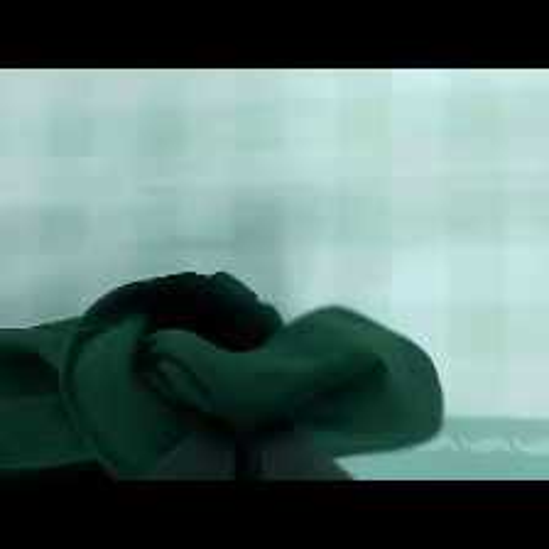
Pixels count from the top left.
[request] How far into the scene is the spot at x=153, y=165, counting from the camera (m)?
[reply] 0.466 m.
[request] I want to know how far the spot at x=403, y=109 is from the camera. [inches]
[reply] Roughly 17.3 in from the viewpoint.
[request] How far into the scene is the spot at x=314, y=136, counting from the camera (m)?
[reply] The depth is 0.451 m.
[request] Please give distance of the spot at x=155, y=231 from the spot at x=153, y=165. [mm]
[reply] Roughly 56 mm.
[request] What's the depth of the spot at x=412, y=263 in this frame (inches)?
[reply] Depth: 16.8 in.
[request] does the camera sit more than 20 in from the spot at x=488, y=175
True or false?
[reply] false
